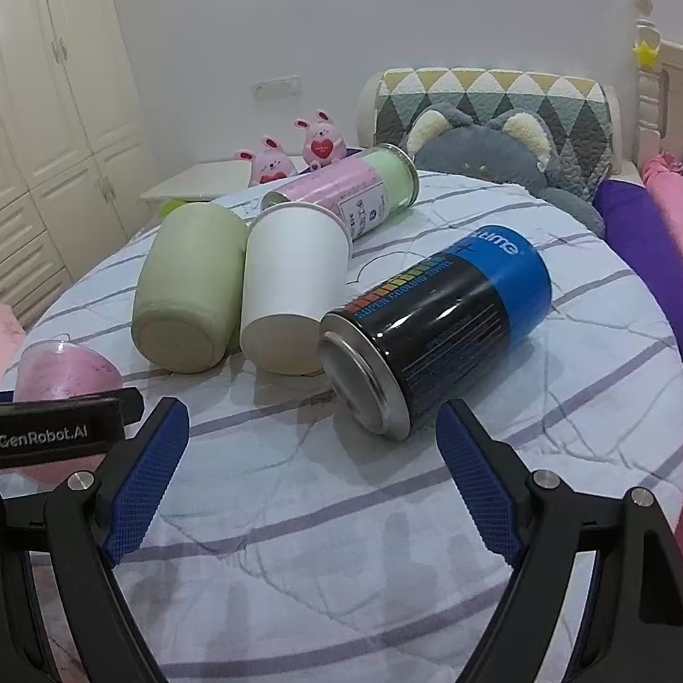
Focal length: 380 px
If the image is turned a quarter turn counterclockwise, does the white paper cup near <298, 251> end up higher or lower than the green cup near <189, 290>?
higher
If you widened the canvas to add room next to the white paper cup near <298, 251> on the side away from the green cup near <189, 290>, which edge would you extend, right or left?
right
